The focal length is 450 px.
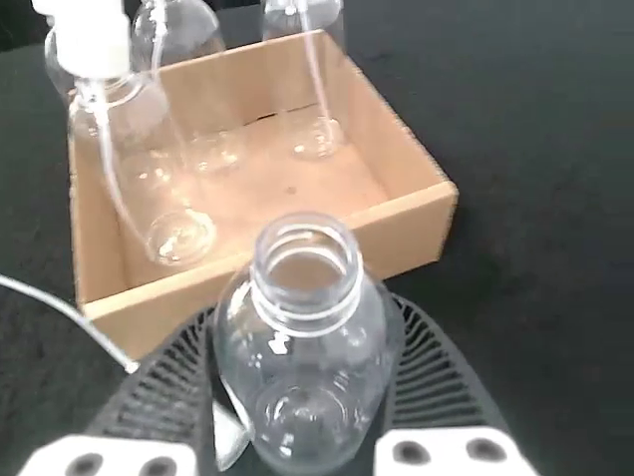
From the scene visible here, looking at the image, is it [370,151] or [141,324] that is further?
[370,151]

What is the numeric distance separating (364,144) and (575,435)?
16.4 cm

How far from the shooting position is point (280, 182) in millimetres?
252

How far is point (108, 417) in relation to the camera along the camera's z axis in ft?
0.28

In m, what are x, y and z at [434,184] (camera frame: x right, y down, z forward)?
(0.049, -0.023, 0.190)

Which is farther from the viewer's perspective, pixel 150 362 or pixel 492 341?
pixel 492 341

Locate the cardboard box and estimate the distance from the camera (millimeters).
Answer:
(416,228), 190 millimeters

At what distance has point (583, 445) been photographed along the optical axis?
0.17 metres

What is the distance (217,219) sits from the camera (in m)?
0.24

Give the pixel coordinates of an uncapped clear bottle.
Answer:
[301, 347]

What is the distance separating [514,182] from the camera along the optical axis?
24.7 centimetres

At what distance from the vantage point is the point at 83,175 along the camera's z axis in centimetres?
21.0

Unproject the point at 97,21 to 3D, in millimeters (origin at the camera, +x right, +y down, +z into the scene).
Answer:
(-70, -69, 143)

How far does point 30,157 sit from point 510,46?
32.3cm

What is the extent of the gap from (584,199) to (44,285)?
0.916 feet

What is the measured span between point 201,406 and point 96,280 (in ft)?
0.36

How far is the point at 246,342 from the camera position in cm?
10.6

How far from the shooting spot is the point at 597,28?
32.0 cm

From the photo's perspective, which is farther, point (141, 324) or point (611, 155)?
point (611, 155)
